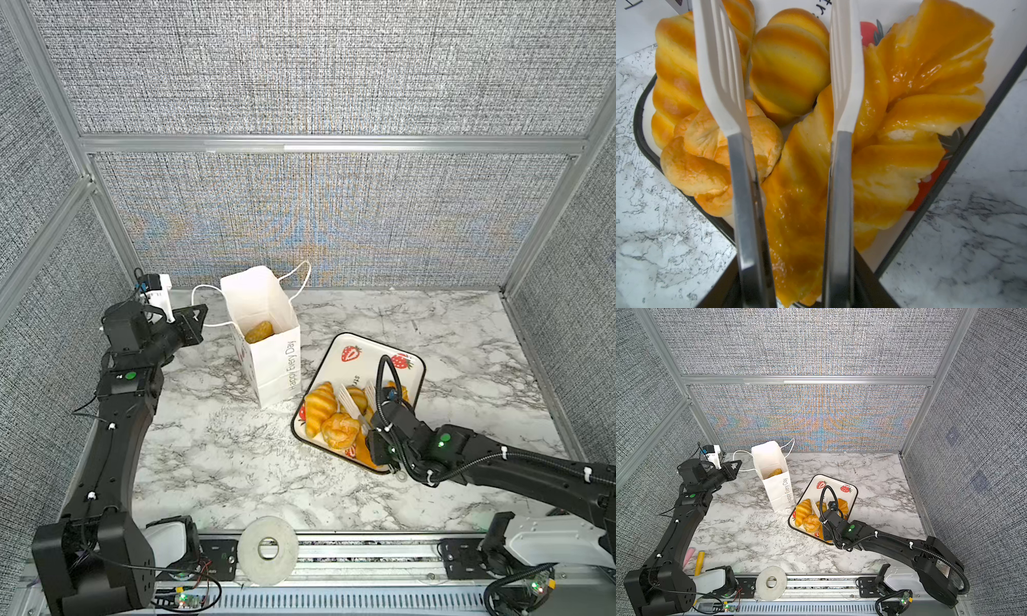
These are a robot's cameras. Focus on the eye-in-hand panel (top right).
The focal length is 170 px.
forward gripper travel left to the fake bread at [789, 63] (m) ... 0.072
